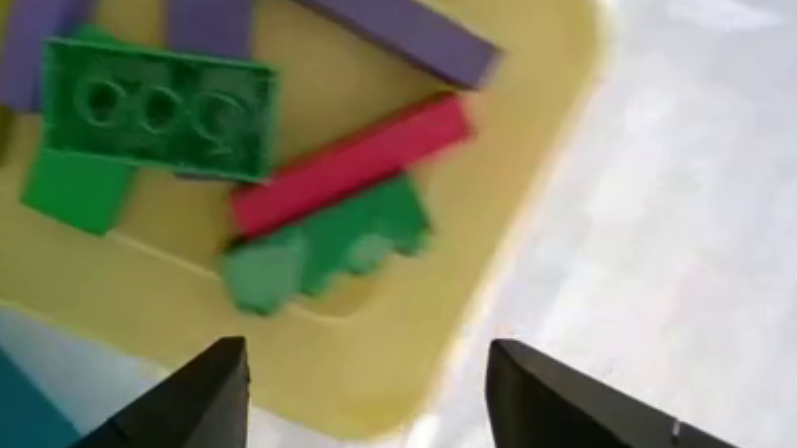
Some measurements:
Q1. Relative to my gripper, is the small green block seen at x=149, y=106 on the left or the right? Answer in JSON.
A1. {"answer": "left"}

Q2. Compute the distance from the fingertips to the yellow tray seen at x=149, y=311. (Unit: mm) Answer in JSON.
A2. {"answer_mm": 106}

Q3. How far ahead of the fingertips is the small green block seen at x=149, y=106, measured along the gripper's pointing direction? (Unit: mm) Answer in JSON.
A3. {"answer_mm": 100}

